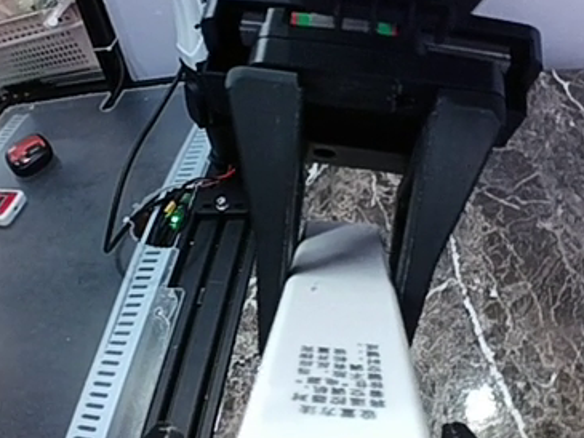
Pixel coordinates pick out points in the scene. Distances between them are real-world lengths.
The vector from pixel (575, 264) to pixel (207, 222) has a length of 365 mm.
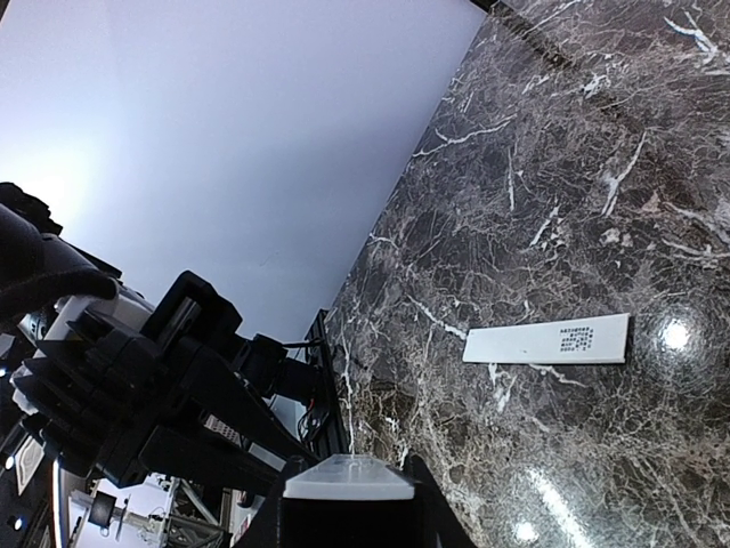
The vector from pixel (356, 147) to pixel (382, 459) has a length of 533 mm.
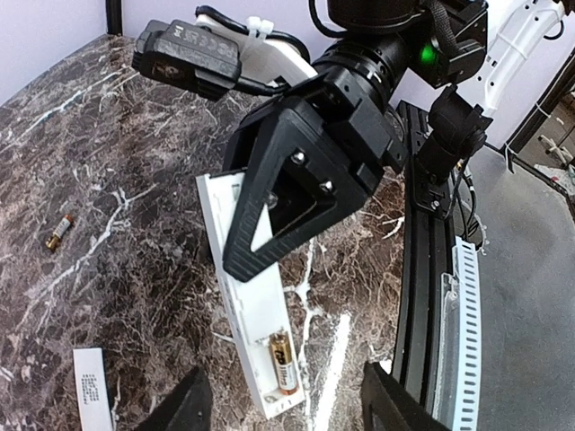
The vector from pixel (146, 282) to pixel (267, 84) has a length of 218 mm.
